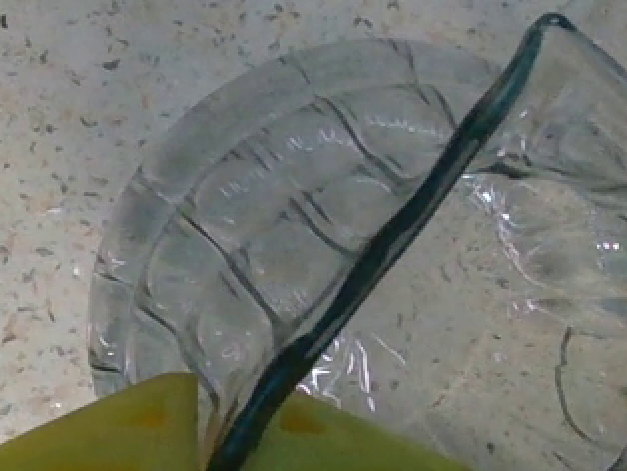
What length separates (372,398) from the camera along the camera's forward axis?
241 millimetres

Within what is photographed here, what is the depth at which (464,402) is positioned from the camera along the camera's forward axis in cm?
25.5

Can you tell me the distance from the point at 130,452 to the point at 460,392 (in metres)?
0.192

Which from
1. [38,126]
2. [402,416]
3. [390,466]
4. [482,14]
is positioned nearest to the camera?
[390,466]

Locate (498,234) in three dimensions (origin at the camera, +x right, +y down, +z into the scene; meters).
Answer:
(0.054, -0.001, 0.242)

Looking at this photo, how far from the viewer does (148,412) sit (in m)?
0.081

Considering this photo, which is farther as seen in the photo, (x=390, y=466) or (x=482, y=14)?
(x=482, y=14)

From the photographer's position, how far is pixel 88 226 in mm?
199

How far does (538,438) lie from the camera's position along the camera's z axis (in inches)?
10.48

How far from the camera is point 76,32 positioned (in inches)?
7.31

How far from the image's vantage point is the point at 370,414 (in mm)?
242

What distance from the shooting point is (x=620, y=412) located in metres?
0.268

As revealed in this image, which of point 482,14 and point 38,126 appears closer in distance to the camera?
point 38,126

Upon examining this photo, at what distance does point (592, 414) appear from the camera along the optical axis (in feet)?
0.881

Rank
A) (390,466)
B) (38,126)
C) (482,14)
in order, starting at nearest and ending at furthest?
(390,466)
(38,126)
(482,14)

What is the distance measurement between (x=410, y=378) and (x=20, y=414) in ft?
0.372

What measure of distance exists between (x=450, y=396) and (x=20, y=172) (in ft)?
0.478

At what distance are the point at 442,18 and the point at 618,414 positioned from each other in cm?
13.9

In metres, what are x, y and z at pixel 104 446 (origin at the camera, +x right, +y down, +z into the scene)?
(-0.020, 0.020, 0.074)

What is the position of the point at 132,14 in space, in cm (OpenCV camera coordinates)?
(-4.6, -5.6, 19.0)

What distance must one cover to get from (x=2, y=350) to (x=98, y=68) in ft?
0.254

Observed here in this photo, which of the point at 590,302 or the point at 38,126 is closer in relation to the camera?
the point at 38,126

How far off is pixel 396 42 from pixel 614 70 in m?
0.073
